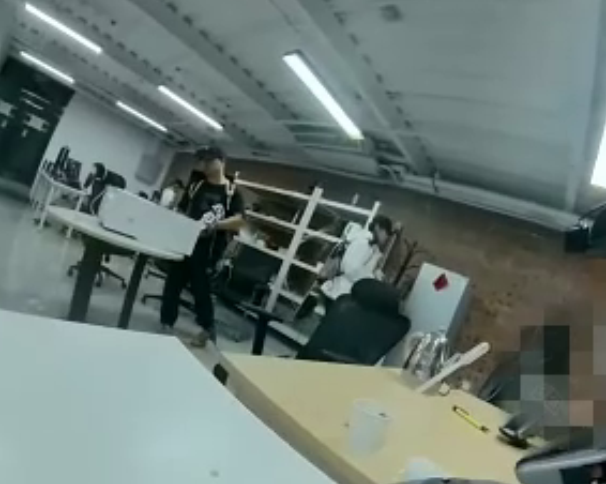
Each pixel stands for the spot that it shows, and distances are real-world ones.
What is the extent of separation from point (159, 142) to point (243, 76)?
8.745 feet

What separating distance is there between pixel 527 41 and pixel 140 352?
2.546m

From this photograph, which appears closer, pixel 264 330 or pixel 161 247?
pixel 264 330

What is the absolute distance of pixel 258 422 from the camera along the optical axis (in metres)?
0.454

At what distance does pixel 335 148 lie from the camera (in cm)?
442.8

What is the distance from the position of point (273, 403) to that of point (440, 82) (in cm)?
292.0

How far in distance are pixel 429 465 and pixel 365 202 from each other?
429.6 centimetres

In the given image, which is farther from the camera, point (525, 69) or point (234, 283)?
point (234, 283)

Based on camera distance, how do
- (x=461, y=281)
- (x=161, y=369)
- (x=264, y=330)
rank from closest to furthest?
(x=161, y=369)
(x=264, y=330)
(x=461, y=281)

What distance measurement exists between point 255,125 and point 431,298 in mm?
4071

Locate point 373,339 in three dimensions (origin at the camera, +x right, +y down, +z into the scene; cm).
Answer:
(32.1, 46.2, 149.0)

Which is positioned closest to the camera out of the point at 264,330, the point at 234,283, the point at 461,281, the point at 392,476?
the point at 392,476

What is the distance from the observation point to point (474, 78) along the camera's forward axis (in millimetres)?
2343

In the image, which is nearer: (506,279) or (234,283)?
(506,279)

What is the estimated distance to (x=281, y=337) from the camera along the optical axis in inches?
160.19

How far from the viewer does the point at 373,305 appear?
5.306 ft

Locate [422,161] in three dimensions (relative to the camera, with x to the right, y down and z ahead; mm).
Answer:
(1409, -1048, 3903)

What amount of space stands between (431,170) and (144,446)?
4270mm

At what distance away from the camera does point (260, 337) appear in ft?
5.282

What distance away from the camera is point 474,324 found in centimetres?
303.8

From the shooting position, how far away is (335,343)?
160.6 centimetres

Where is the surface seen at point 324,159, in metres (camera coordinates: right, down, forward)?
(0.277, -1.201, 4.936)

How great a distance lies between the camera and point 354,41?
107.97 inches
